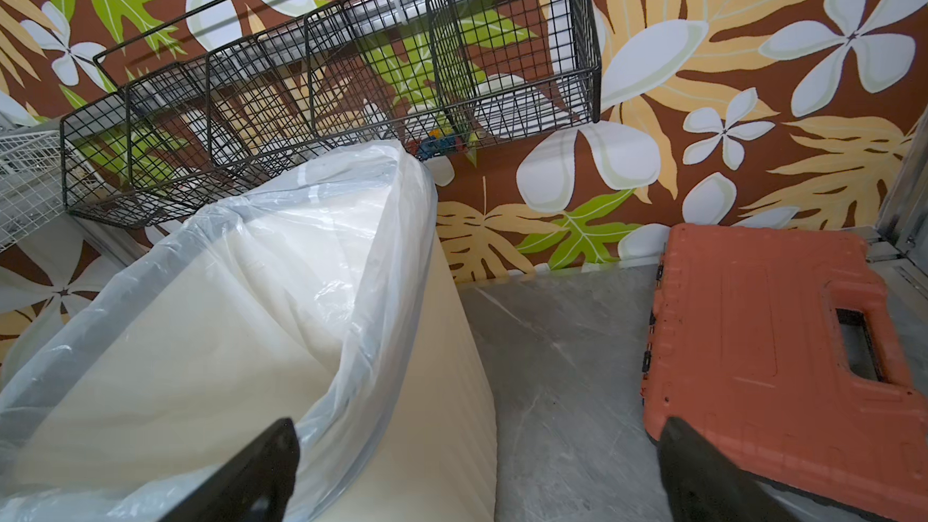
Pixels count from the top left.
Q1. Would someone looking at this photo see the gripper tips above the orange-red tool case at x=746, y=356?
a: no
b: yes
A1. a

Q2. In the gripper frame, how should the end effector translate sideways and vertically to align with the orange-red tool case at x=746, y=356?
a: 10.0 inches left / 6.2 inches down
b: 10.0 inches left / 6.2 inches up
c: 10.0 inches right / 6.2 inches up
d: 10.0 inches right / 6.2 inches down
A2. d

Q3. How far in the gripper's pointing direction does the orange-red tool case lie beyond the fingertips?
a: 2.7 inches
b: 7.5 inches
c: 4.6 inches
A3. b

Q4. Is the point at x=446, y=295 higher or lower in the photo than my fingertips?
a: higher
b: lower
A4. a

